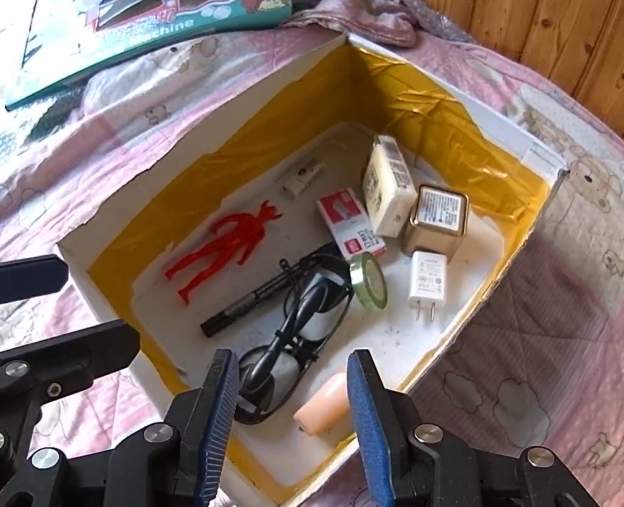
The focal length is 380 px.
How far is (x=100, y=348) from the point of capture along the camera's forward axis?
4.34 inches

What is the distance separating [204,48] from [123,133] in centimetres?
15.9

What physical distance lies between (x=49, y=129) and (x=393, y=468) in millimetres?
605

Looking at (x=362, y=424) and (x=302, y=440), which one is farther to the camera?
(x=302, y=440)

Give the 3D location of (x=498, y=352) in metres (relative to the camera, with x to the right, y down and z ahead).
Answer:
(0.162, 0.084, 0.295)

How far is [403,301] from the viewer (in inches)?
12.64

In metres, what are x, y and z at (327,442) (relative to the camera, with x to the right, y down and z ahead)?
(0.014, 0.145, 0.270)

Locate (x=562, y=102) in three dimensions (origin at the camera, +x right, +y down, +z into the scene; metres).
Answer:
(0.345, -0.207, 0.414)

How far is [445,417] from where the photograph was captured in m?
0.274

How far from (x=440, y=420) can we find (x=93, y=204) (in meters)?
0.419

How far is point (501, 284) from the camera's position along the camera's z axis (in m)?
0.323

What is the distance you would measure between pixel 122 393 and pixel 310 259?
0.206 metres

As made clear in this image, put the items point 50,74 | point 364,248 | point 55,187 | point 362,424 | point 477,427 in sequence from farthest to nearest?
1. point 50,74
2. point 55,187
3. point 364,248
4. point 477,427
5. point 362,424

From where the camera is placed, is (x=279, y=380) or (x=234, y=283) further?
(x=234, y=283)

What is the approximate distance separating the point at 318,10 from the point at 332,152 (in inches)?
9.13

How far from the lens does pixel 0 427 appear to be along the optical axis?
0.064 m

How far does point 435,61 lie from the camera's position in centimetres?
47.1

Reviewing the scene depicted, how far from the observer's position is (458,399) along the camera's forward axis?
28.0 centimetres

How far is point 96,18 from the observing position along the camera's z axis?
18.16 inches

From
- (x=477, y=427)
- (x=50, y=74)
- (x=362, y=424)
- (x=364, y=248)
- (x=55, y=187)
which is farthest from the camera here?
(x=50, y=74)

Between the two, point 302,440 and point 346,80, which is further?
point 346,80

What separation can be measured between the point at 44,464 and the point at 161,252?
0.281 metres

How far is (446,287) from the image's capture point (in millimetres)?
324
